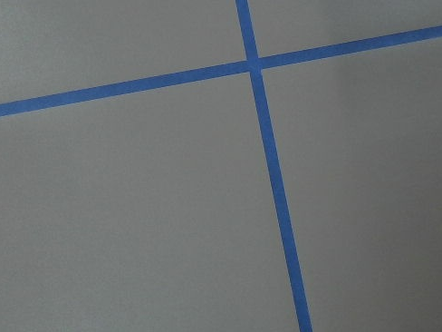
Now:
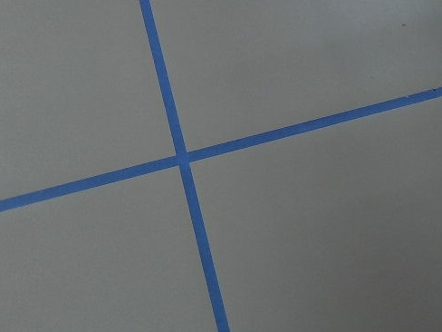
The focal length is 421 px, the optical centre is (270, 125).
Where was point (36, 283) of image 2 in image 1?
[92, 186]
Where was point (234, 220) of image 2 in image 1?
[307, 137]
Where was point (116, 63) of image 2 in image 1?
out of view
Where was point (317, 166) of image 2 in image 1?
[403, 85]
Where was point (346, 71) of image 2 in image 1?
out of view
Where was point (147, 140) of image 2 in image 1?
[215, 40]
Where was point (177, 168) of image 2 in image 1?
[247, 74]
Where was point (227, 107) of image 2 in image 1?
[306, 10]
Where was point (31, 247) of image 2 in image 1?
[87, 147]
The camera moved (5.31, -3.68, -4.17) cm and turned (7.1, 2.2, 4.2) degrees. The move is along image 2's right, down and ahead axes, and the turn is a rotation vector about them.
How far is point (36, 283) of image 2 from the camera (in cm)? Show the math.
Match in image 1: (92, 186)
Lens distortion: small
Without the rotation = (92, 186) rotated by (-7.1, -2.2, -4.2) degrees = (74, 256)
Parallax in x = 74 - 36 = 38 px
Pixels from centre = 74 - 270 = -196 px
Depth = (focal length × move right - pixels from centre × move ahead) / parallax = (421 × 5.31 - (-196) × (-4.17)) / 38 = (2235.51 - 817.32) / 38 = 1418.19 / 38 = 37.3 cm
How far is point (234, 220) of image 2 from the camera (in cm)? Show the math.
Match in image 1: (307, 137)
Lens distortion: small
Without the rotation = (307, 137) rotated by (-7.1, -2.2, -4.2) degrees = (294, 187)
Parallax in x = 294 - 234 = 60 px
Pixels from centre = 294 - 270 = 24 px
Depth = (focal length × move right - pixels from centre × move ahead) / parallax = (421 × 5.31 - 24 × (-4.17)) / 60 = (2235.51 - (-100.08)) / 60 = 2335.59 / 60 = 38.9 cm
